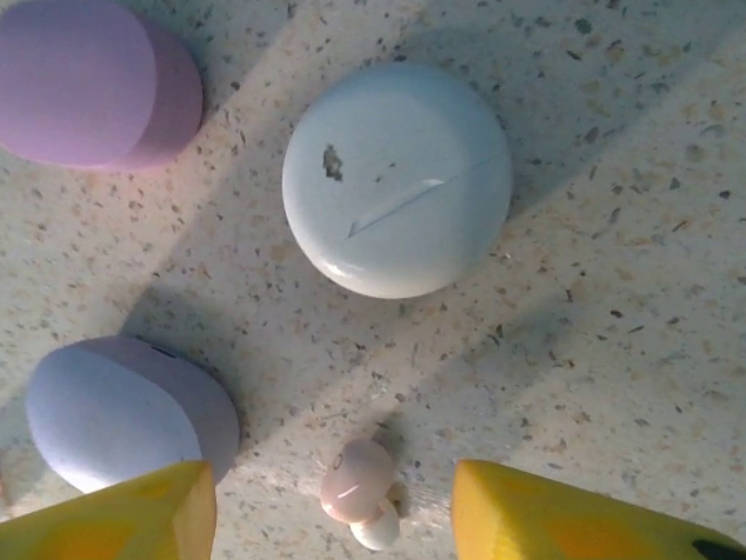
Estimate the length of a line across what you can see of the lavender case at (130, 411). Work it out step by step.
Actual size ≈ 5.7 cm
Edges: (27, 420), (232, 403)
Size in pixels = √((232 - 27)² + (420 - 403)²) = 206 px
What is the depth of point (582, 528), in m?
0.07
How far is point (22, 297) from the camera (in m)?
0.18
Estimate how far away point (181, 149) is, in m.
0.14
